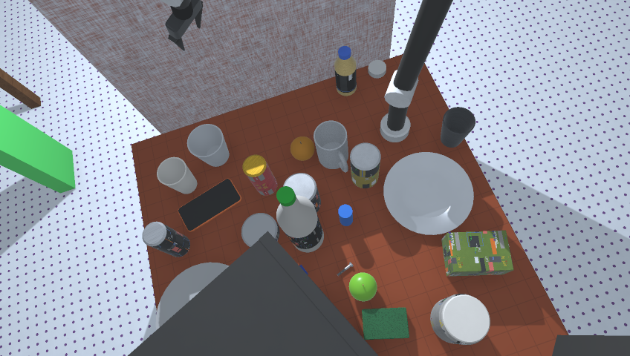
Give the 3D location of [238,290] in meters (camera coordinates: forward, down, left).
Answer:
(0.384, 0.108, 0.073)

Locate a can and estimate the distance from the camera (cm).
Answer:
(166, 239), 83.5 cm

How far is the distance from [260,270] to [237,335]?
0.062 m

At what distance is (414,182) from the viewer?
948 mm

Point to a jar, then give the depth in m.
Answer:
(460, 320), 0.719 m

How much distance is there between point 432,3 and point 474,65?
4.422 feet

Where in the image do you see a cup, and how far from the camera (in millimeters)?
(208, 144), 1026 millimeters

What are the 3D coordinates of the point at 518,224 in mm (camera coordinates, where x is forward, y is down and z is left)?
(1517, 177, -773)

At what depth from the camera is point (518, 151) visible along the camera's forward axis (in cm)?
162.2

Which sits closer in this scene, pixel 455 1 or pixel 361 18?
pixel 361 18

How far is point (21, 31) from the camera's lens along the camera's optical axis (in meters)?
2.163

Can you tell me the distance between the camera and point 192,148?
96.4 cm

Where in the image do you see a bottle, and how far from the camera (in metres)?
[299,220], 0.721 metres

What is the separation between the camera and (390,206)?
0.920 m

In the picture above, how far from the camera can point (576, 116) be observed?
1.652m

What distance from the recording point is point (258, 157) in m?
0.869

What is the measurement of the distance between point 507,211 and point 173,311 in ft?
4.111

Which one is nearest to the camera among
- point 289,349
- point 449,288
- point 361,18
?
point 289,349

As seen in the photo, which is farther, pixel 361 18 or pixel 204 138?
pixel 361 18

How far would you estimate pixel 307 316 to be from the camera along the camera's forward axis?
369 mm

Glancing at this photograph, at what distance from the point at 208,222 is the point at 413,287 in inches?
19.75
